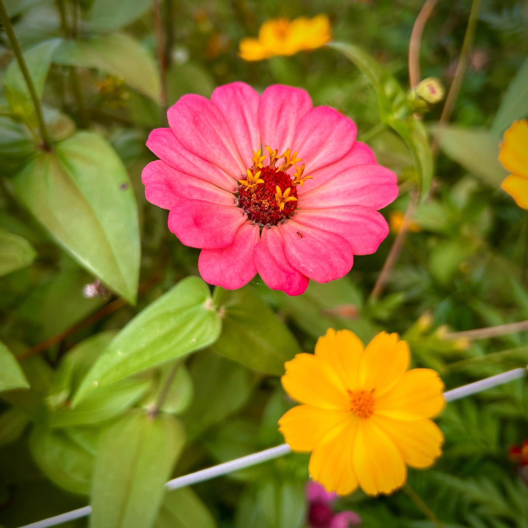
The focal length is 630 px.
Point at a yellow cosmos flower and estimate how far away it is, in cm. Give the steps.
Position in the image: (361, 412)
Edges: (310, 353), (411, 466)
Span in the image = √((411 − 310)² + (466 − 353)²) = 152 px
Actual span ≈ 3.9 cm
Distance = focal length × actual span ÷ span in the image = 630 × 3.9 ÷ 152 = 16.2 cm
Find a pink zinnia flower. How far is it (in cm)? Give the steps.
Position in the image: (266, 185)
Edges: (148, 141), (387, 232)
Span in the image = √((387 − 148)² + (232 − 141)²) = 256 px
Actual span ≈ 6.6 cm
Distance = focal length × actual span ÷ span in the image = 630 × 6.6 ÷ 256 = 16.2 cm
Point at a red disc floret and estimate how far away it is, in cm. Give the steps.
Position in the image: (266, 197)
Edges: (251, 220), (284, 172)
Span in the image = √((284 − 251)² + (220 − 172)²) = 58 px
Actual span ≈ 1.6 cm
Distance = focal length × actual span ÷ span in the image = 630 × 1.6 ÷ 58 = 17.4 cm
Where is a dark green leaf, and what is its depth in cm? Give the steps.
Position in the image: (87, 208)
Edges: (55, 146), (134, 300)
Span in the image = √((134 − 55)² + (300 − 146)²) = 173 px
Actual span ≈ 4.9 cm
Distance = focal length × actual span ÷ span in the image = 630 × 4.9 ÷ 173 = 17.8 cm
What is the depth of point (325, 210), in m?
0.167
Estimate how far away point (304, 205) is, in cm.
17.2
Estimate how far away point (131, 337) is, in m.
0.158
